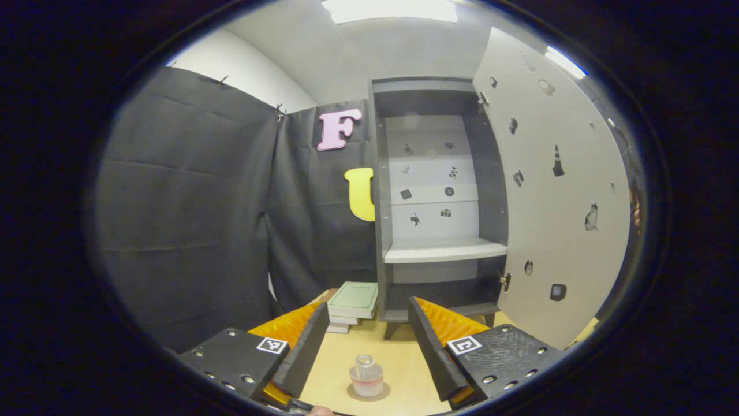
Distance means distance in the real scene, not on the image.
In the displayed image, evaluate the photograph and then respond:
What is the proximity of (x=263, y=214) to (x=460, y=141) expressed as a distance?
1.149m

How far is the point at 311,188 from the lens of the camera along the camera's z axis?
1.025m

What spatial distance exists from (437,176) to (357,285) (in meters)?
0.640

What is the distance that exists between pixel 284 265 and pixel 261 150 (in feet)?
2.748

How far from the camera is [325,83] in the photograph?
1903mm

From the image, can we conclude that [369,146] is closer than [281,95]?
Yes

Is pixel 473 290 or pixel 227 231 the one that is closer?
pixel 473 290

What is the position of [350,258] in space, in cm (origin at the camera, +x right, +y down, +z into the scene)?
(-9.4, 28.2, 93.1)

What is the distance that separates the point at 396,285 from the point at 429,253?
300mm

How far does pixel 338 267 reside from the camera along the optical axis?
36.83 inches

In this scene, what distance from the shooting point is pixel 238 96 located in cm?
78.7

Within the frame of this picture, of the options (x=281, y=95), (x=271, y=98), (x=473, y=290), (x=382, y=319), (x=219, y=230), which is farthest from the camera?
(x=281, y=95)

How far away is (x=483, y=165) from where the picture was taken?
1.911 feet

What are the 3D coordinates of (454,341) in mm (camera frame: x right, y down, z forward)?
(49, 84, 71)

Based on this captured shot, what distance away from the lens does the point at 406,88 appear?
1.559 feet

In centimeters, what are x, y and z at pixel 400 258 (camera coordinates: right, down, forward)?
(8.3, 14.1, 46.1)

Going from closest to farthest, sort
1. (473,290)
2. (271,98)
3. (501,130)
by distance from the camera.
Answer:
(501,130) < (473,290) < (271,98)

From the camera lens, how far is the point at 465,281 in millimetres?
632

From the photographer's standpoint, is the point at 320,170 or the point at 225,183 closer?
the point at 225,183

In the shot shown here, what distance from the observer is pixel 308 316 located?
0.114m

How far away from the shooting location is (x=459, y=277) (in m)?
0.664

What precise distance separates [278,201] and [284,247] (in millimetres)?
305

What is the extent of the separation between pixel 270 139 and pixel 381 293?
126.8cm
